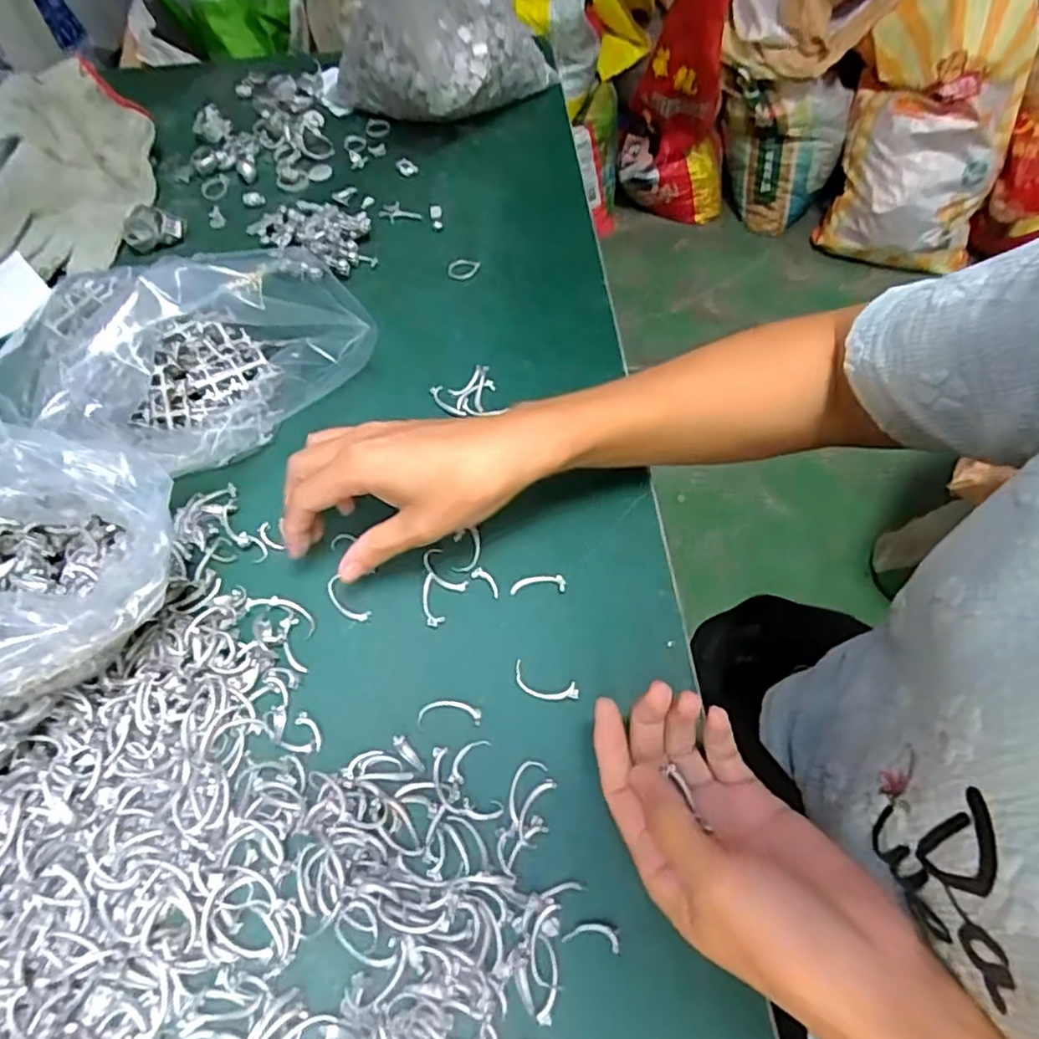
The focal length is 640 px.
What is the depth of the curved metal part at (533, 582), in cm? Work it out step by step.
Edge pixels: (511, 586), (566, 583)
Real size ≈ 3.0 cm
Apparent size = √((566 - 511)² + (586 - 583)²) = 55 px
Distance = focal length · real size / apparent size = 640 · 3.0 / 55 = 34.9 cm
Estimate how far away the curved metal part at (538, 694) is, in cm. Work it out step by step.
Edge pixels: (514, 674), (578, 699)
Real size ≈ 3.4 cm
Apparent size = √((578 - 514)² + (699 - 674)²) = 69 px
Distance = focal length · real size / apparent size = 640 · 3.4 / 69 = 31.5 cm
